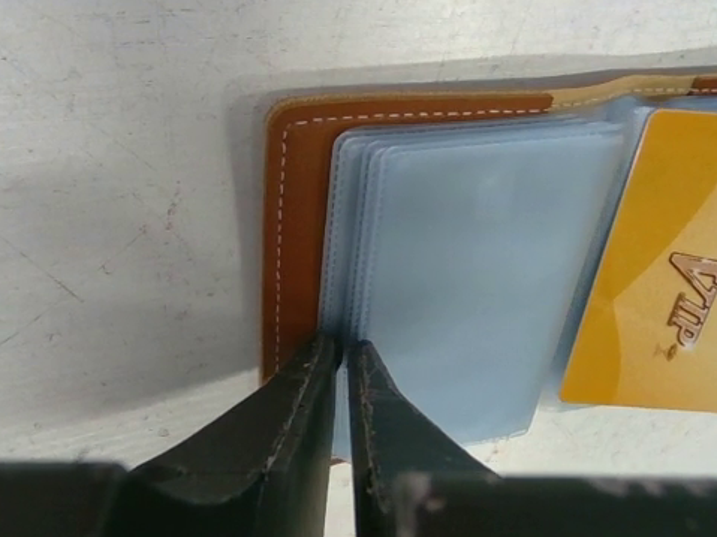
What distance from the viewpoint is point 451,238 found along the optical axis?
0.136 metres

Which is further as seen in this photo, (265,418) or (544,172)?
(544,172)

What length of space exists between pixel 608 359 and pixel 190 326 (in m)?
0.109

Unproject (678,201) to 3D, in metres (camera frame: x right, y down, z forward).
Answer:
(0.074, -0.015, 0.148)

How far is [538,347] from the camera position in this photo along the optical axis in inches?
6.44

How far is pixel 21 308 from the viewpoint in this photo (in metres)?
0.121

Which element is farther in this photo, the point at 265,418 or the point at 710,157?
the point at 710,157

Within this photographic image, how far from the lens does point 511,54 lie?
13.4 centimetres

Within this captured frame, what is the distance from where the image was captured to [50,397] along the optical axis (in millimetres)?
133

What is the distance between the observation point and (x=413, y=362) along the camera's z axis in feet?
0.504

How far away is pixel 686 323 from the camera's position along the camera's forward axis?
0.549 ft

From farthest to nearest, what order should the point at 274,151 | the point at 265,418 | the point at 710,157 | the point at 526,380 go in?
the point at 526,380 > the point at 710,157 > the point at 274,151 > the point at 265,418

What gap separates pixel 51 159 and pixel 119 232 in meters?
0.018

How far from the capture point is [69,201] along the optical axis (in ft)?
0.373

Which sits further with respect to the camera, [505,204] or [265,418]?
[505,204]

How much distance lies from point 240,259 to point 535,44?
76mm

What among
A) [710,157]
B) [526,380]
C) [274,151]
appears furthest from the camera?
[526,380]

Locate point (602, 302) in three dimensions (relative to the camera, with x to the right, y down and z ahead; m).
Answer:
(0.061, 0.009, 0.162)

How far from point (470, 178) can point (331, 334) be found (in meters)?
0.045

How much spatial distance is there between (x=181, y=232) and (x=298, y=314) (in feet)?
0.102

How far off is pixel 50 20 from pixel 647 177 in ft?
0.401

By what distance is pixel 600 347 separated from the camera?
0.558 feet

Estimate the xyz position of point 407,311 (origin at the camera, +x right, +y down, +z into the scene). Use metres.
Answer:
(0.011, 0.010, 0.144)
